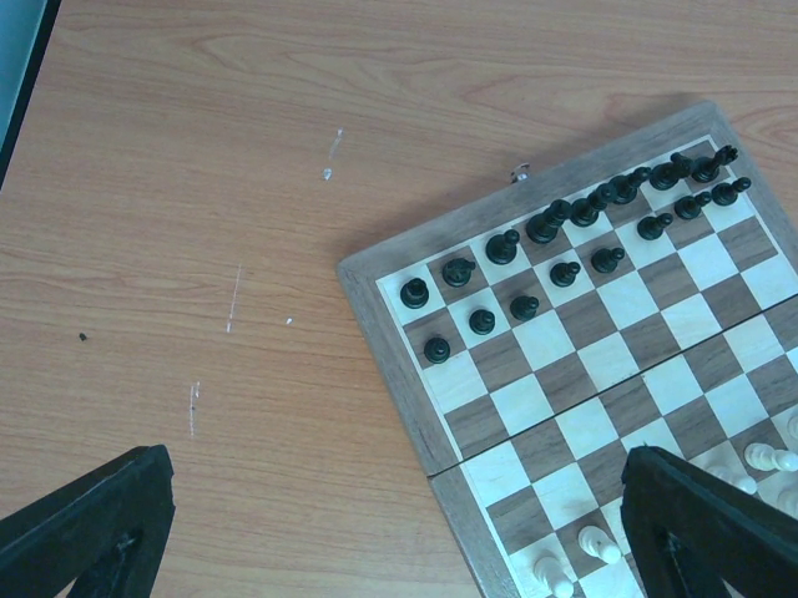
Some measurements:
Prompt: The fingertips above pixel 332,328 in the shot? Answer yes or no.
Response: No

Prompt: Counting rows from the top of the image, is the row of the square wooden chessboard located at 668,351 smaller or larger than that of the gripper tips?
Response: Smaller

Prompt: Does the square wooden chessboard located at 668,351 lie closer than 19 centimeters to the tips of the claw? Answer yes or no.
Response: No

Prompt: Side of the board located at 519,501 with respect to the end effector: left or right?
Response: right

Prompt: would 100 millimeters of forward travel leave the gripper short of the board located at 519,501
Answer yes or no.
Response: Yes

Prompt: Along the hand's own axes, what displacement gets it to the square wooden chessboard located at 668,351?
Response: 17.0 centimeters right; 8.5 centimeters down; 19.2 centimeters forward

